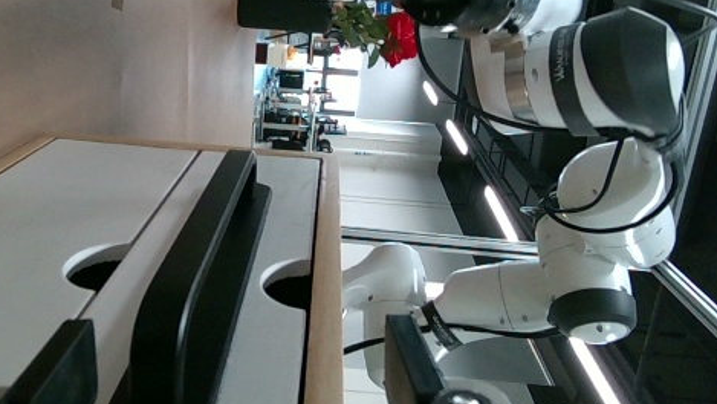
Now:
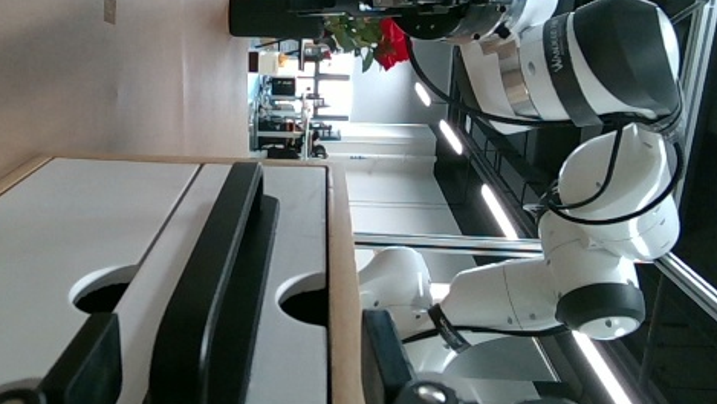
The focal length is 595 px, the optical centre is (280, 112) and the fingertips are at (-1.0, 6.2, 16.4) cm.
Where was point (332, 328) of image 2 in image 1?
[312, 311]
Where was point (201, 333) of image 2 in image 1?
[181, 309]
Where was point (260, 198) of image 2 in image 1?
[252, 185]
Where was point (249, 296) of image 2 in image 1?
[235, 278]
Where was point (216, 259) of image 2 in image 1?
[201, 241]
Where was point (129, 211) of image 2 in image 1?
[125, 193]
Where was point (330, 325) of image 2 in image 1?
[311, 309]
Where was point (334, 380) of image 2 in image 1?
[309, 360]
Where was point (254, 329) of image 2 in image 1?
[236, 310]
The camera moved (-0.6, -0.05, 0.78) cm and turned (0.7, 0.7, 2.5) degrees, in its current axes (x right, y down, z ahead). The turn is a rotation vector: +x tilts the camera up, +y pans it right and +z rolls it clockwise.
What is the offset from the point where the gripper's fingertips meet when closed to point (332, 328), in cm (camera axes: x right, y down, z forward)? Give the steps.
Match in image 1: (312, 311)
Lens distortion: small
Without the rotation = (312, 311) rotated by (-0.7, -0.7, -2.5) degrees = (314, 318)
Shift in x = 314 - 332 = -18 px
Pixels from centre = 314 - 280 = 34 px
Depth = (focal length * move right - pixels from centre * move ahead) / shift = (595 * (-0.6) - 34 * 0.78) / (-18) = (-357 - 26.52) / (-18) = -383.52 / (-18) = 21.3 cm
Right of the camera = (x - centre x) * depth / focal length = (332 - 280) * 21.3 / 595 = 1.9 cm
Down from the camera = (y - centre y) * depth / focal length = (328 - 112) * 21.3 / 595 = 7.7 cm
From the fingertips = (right, down, depth) - fingertips = (1.9, 7.7, 21.3) - (-1.0, 6.2, 16.4) = (2.9, 1.5, 4.9) cm
Would closing now pinch that exact spot? no
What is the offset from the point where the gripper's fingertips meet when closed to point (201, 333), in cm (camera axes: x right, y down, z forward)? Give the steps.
Match in image 1: (181, 309)
Lens distortion: small
Without the rotation = (181, 309) rotated by (-0.7, -0.7, -2.5) degrees = (182, 322)
Shift in x = 182 - 201 = -19 px
Pixels from centre = 182 - 280 = -98 px
Depth = (focal length * move right - pixels from centre * move ahead) / shift = (595 * (-0.6) - (-98) * 0.78) / (-19) = (-357 - (-76.44)) / (-19) = -280.56 / (-19) = 14.8 cm
Right of the camera = (x - centre x) * depth / focal length = (201 - 280) * 14.8 / 595 = -2.0 cm
Down from the camera = (y - centre y) * depth / focal length = (333 - 112) * 14.8 / 595 = 5.5 cm
From the fingertips = (right, down, depth) - fingertips = (-2.0, 5.5, 14.8) - (-1.0, 6.2, 16.4) = (-1.0, -0.7, -1.6) cm
Would closing now pinch that exact spot? yes
